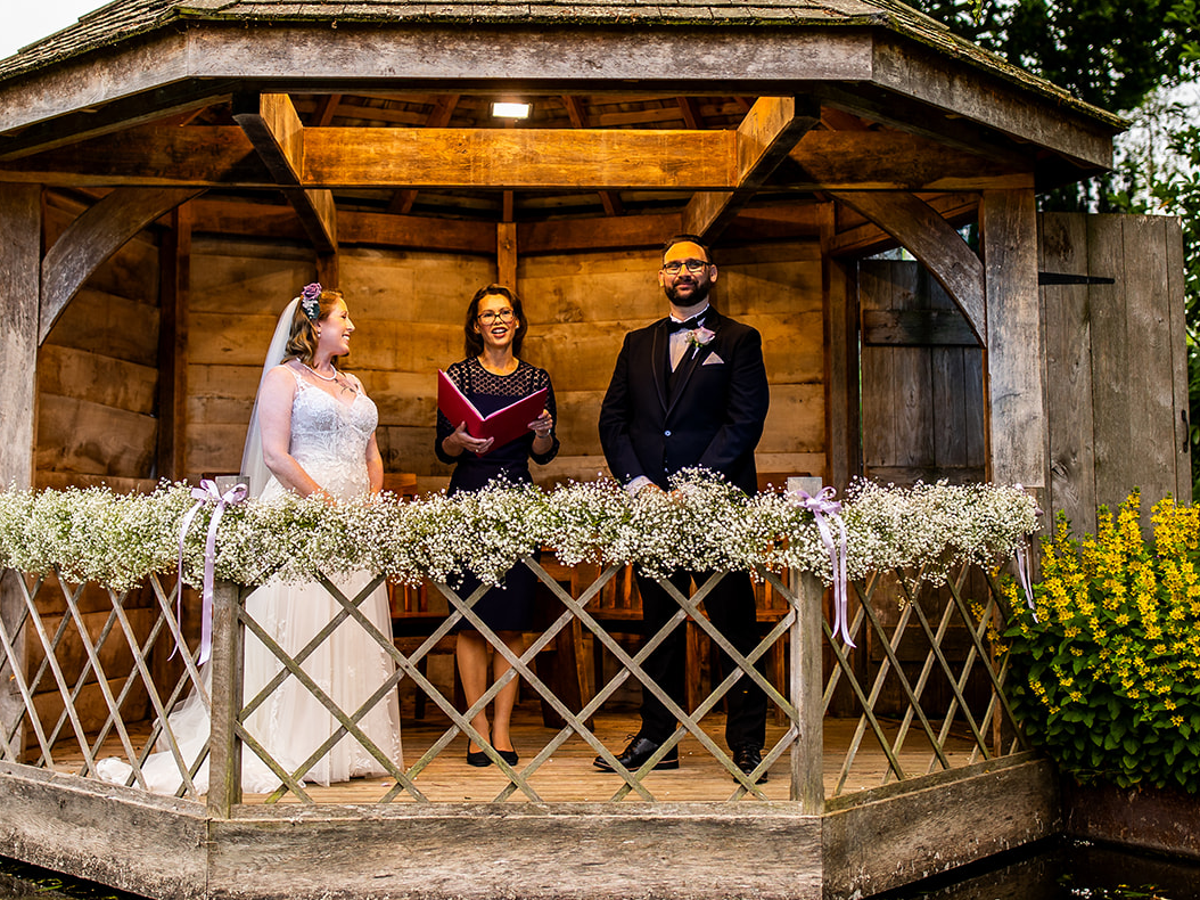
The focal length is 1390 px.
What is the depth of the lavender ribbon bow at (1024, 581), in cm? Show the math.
Edges: (1021, 539), (1033, 619)
Real span ≈ 33.8 cm
Apparent span = √((1033 - 1021)² + (619 - 539)²) = 81 px
Depth = focal length × real span / apparent span = 1390 × 33.8 / 81 = 580.0 cm
